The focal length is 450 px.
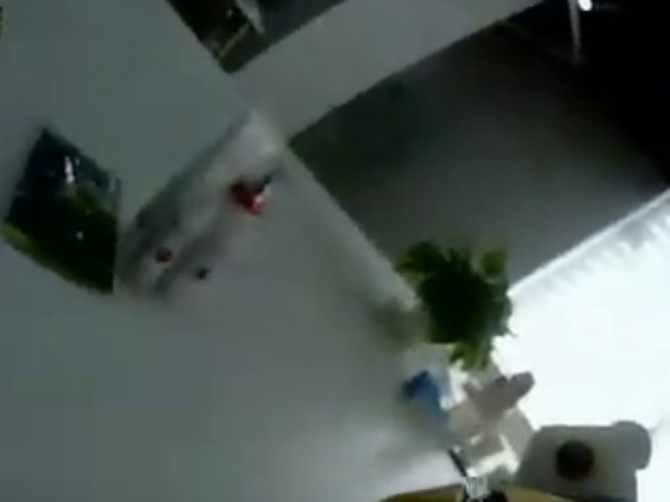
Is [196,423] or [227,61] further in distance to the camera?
[227,61]

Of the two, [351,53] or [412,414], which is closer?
[412,414]

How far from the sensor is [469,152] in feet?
9.989

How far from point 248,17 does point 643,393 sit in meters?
2.952

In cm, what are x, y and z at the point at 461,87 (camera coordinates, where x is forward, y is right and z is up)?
(335.7, 94.8, 135.1)

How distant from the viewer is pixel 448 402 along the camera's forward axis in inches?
38.56

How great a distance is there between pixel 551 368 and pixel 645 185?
138.5 cm

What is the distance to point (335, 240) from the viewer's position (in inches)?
48.34

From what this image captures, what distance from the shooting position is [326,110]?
9.744 feet

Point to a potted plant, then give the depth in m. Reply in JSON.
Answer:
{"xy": [463, 297], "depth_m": 1.174}

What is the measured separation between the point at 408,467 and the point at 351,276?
1.879 ft

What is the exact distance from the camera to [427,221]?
295.1cm

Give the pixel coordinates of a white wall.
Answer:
(47,431)

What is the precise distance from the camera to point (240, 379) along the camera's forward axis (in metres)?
0.465

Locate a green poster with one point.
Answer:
(64,208)

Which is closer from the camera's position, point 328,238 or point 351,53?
point 328,238

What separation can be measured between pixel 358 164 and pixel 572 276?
1822mm

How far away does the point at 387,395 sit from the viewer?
84.2 centimetres

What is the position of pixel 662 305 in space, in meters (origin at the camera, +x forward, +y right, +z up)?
(1.997, 1.824, -0.297)

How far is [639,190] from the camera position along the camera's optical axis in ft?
7.706
